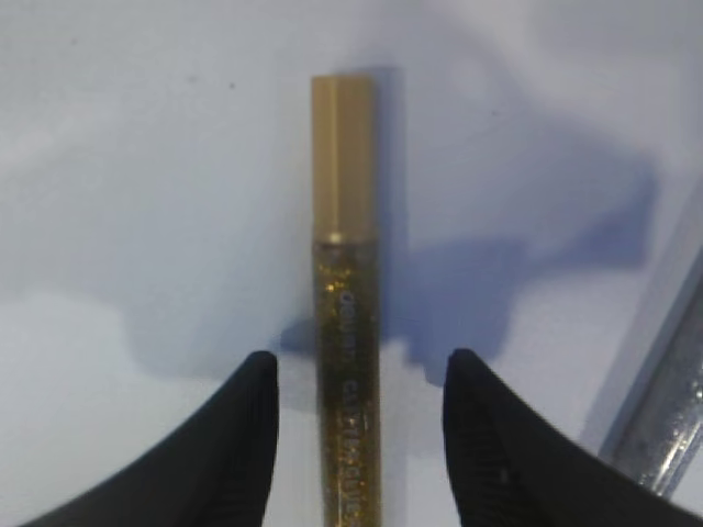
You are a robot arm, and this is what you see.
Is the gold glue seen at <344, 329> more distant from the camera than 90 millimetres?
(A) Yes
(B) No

A

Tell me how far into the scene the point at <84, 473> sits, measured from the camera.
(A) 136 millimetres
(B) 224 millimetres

A

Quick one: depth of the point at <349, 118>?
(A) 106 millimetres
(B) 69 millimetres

A

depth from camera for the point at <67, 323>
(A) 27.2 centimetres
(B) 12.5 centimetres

B

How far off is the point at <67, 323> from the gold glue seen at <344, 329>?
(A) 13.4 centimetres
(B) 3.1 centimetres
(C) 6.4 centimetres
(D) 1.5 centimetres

C

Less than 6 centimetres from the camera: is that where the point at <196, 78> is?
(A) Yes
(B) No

B

